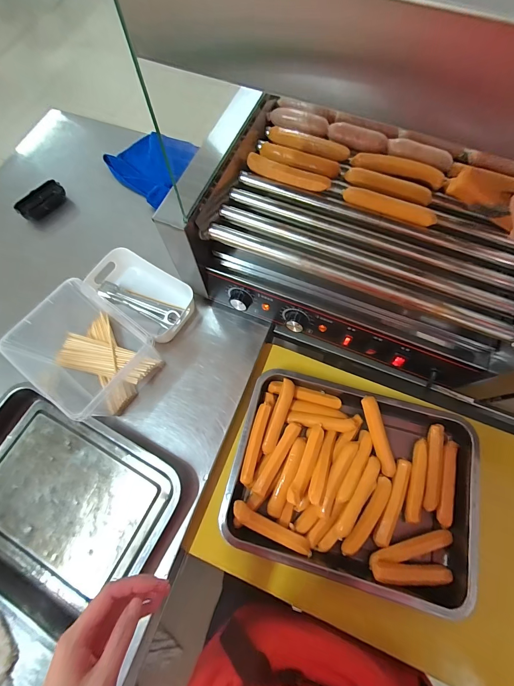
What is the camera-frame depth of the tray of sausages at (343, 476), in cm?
51.9
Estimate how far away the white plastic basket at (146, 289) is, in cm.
60.7
